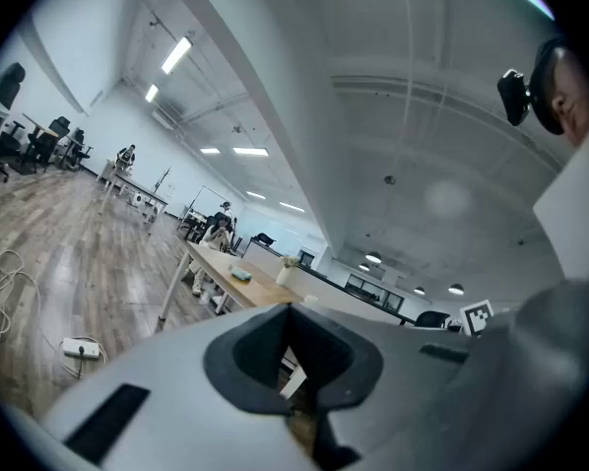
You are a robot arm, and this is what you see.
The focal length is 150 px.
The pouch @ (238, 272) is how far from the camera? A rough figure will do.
93 centimeters
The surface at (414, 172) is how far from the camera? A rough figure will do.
238 centimeters
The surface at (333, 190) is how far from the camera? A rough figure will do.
315 centimeters
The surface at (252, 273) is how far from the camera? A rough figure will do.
129 centimeters
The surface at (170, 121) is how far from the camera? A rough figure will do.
323 centimeters
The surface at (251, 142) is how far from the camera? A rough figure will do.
397 centimeters
